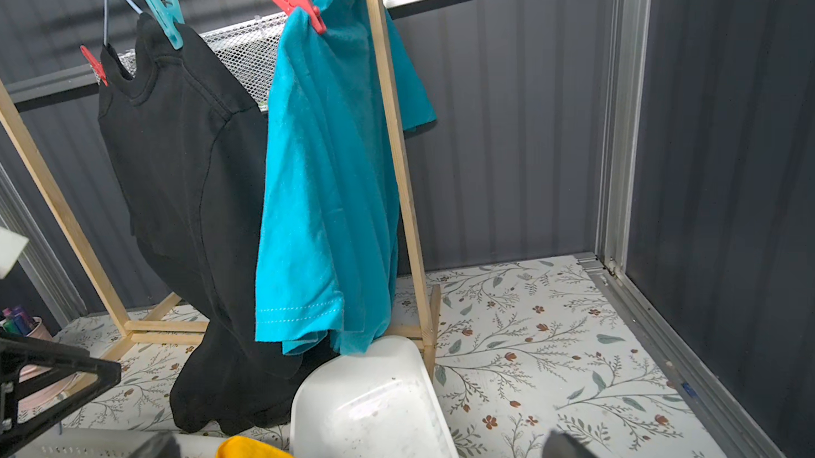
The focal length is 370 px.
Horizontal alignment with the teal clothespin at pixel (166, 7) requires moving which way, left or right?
Easy: left.

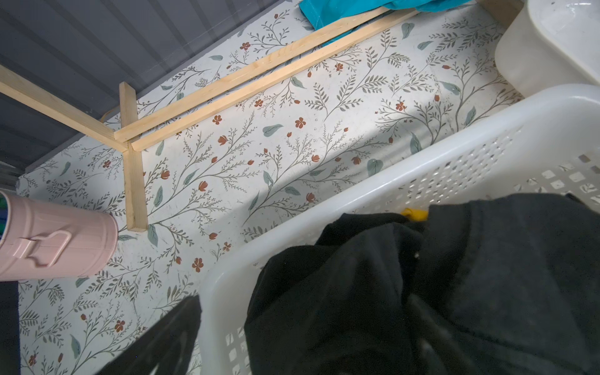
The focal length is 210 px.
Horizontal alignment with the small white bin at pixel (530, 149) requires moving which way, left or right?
Easy: right.

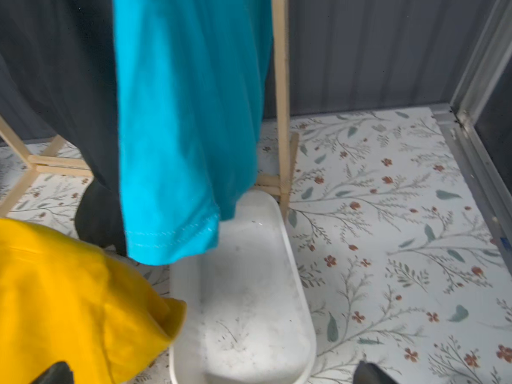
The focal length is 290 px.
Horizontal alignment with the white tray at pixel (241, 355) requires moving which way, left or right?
Easy: right.

